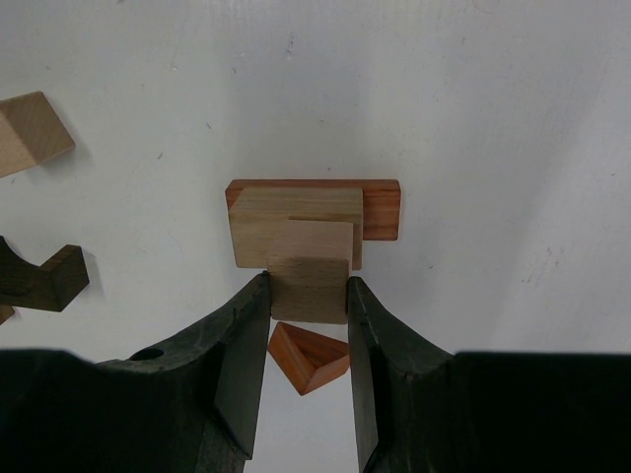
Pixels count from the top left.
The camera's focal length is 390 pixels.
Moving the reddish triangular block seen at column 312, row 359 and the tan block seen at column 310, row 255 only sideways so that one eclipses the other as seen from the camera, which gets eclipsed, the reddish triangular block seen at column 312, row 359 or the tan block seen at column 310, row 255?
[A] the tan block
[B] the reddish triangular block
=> B
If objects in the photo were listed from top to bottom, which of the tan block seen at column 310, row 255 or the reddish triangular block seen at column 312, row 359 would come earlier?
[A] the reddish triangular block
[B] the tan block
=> B
